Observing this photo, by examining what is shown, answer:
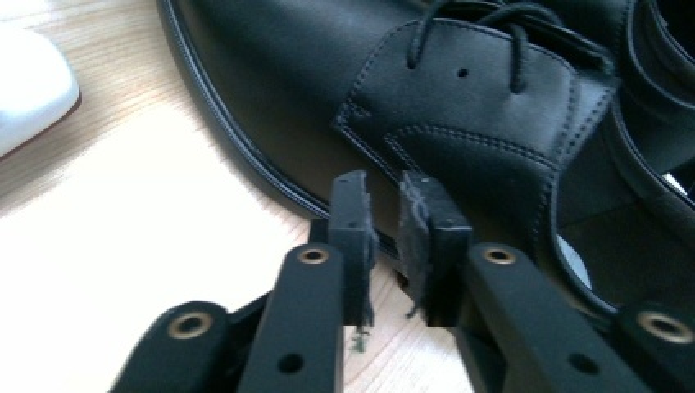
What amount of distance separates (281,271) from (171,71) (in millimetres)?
146

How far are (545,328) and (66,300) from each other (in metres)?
0.151

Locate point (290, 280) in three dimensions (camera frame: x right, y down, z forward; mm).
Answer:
(-11, 16, 66)

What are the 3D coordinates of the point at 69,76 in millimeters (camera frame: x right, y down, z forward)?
(-102, -44, 129)

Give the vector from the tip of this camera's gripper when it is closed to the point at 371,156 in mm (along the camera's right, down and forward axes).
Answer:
(-1, -16, 17)

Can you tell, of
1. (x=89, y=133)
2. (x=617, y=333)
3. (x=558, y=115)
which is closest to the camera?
(x=617, y=333)

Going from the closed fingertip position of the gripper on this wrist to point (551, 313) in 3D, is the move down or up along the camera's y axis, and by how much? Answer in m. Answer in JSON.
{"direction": "down", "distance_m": 0.017}

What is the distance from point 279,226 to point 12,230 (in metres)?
0.097

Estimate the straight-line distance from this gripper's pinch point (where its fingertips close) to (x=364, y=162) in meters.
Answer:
0.025

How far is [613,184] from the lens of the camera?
0.502 ft

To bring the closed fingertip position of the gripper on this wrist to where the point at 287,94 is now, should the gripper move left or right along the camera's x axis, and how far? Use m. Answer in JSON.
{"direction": "left", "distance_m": 0.033}

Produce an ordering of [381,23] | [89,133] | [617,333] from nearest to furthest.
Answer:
[617,333] < [381,23] < [89,133]

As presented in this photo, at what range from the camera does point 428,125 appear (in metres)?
0.117

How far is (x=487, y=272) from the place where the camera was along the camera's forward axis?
67mm

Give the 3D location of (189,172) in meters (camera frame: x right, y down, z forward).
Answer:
(-0.071, -0.011, 0.158)

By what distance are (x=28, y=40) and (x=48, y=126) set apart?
3.0cm

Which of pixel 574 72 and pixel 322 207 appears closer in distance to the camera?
pixel 574 72

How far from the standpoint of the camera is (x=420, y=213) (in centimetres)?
8.6

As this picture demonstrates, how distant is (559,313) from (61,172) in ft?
0.561

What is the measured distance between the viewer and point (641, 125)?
16.5 cm

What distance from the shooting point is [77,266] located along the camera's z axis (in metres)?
0.131

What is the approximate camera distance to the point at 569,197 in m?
0.165

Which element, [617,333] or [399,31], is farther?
[399,31]

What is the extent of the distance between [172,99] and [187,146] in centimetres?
2.5

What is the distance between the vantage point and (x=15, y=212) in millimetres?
130

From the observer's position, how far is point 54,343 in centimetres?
12.2

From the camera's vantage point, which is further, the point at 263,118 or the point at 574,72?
the point at 263,118
